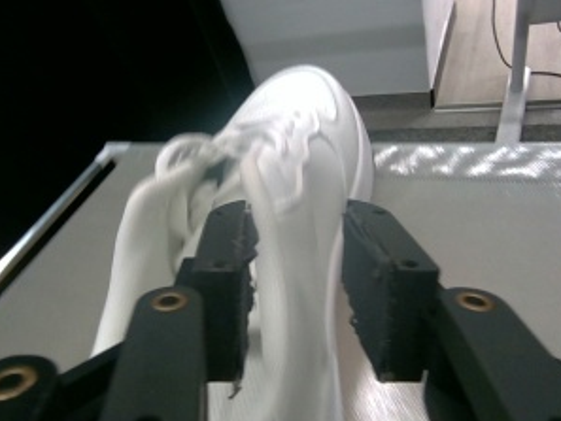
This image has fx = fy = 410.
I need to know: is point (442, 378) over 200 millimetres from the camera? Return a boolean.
False
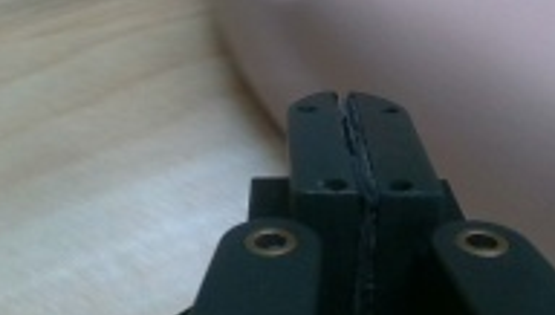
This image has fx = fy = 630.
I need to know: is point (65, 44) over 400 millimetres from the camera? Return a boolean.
False
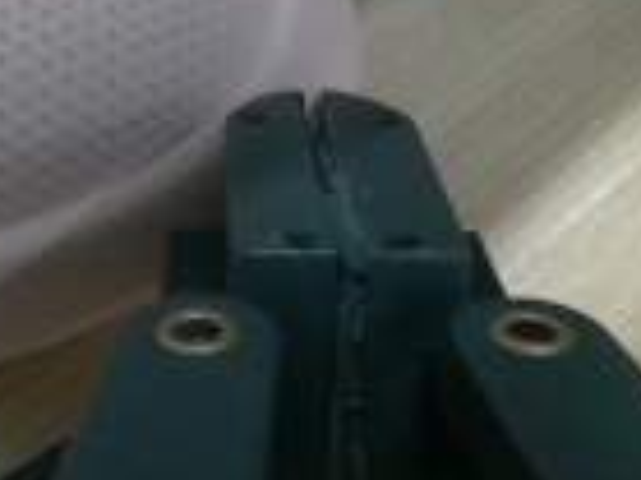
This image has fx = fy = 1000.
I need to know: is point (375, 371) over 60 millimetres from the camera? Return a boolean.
True
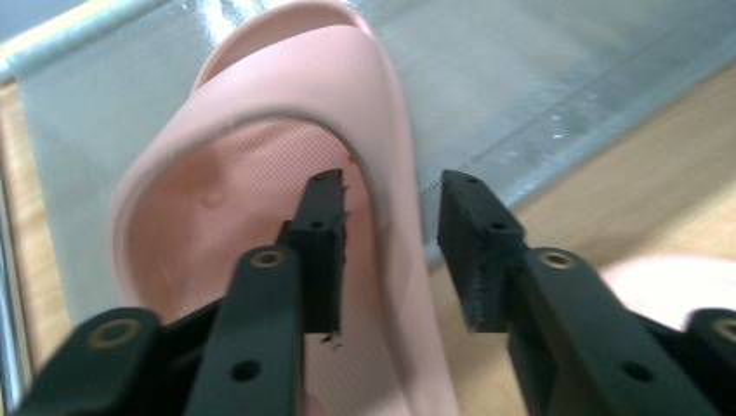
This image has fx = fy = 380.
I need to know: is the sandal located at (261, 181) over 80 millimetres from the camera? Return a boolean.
True
